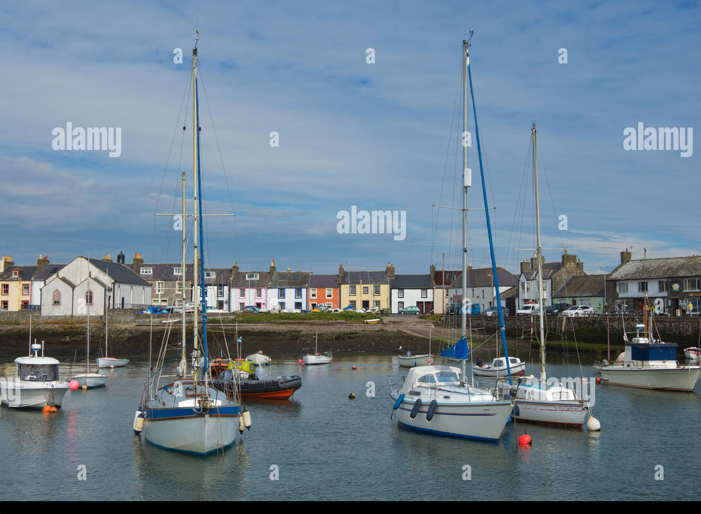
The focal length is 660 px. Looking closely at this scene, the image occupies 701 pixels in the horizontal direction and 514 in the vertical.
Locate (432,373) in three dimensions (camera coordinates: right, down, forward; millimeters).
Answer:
(3807, 5395, 30348)

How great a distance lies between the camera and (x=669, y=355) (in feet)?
142

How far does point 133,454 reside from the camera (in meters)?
26.1

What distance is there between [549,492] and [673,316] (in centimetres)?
5350

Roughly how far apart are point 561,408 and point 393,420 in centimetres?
810

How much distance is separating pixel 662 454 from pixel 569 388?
27.7 feet

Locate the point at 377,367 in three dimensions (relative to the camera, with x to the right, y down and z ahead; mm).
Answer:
(2361, 9660, 57323)

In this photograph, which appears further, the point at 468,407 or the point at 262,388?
the point at 262,388

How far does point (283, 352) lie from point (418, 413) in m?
41.1

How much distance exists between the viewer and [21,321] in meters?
78.6

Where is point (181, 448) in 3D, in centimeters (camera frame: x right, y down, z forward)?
(-645, 731, 2532)

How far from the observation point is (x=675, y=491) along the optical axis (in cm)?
2114

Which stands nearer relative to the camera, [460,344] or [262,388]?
[460,344]

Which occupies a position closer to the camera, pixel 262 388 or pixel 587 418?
pixel 587 418

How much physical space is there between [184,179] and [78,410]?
1428cm

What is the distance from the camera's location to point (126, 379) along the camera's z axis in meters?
49.3

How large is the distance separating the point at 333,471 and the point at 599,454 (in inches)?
427

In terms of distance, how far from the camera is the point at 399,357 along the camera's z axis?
2344 inches

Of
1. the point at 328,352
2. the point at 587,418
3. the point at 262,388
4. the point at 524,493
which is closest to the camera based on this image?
the point at 524,493

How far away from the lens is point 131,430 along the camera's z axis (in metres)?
30.7

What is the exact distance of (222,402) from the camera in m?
25.6

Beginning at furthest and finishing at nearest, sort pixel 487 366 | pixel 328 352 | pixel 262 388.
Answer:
pixel 328 352, pixel 487 366, pixel 262 388

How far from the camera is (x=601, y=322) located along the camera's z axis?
230ft
